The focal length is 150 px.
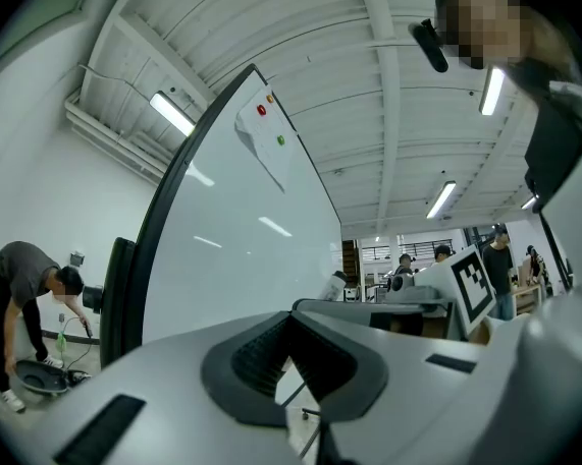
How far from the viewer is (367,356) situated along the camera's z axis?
0.153 feet

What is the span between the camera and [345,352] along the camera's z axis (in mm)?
52

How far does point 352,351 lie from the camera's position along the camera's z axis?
0.051m

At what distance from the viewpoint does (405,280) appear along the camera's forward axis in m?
0.140

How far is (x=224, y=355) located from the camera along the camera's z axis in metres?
0.047

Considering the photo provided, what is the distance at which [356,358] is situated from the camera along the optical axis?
0.046 metres

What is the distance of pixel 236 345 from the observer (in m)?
0.055
